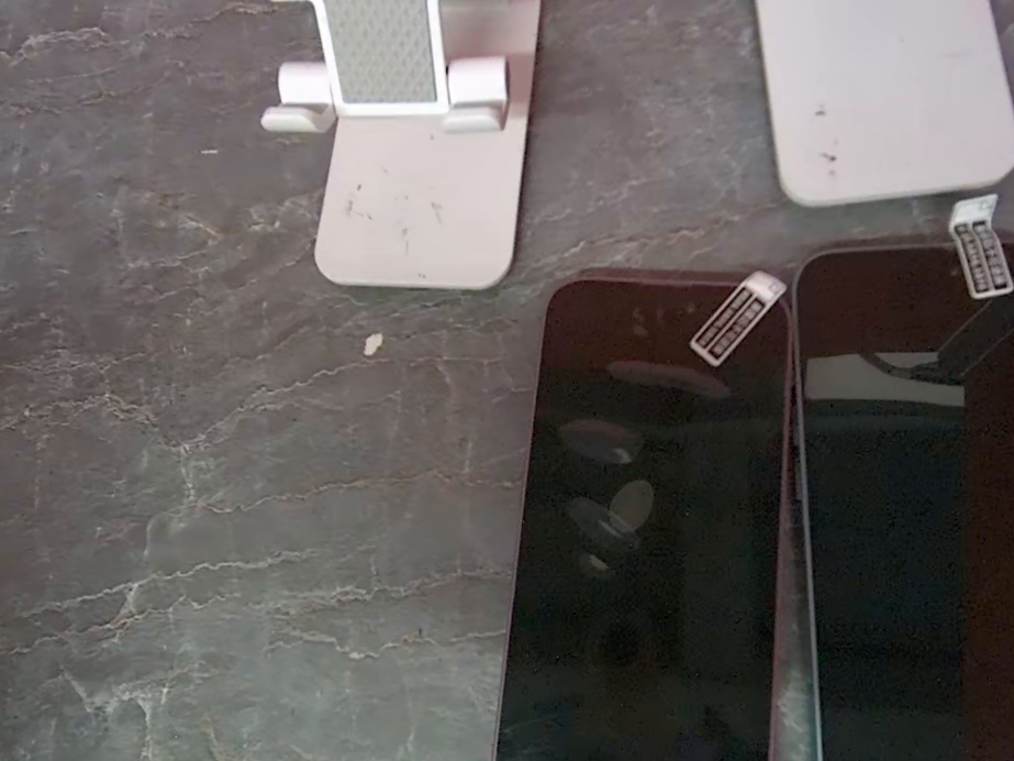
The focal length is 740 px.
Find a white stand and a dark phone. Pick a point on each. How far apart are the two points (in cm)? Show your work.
White stand: pixel (878, 35), depth ≈ 22.8 cm
Dark phone: pixel (644, 622), depth ≈ 19.9 cm
Difference across the image ≈ 18.0 cm
Depth difference = 22.8 - 19.9 = 2.9 cm
Total distance = sqrt(difference across the image^2 + depth difference^2) = sqrt(18.0^2 + 2.9^2) = 18.2 cm
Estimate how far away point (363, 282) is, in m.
0.24
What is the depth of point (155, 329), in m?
0.26
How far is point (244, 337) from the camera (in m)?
0.25
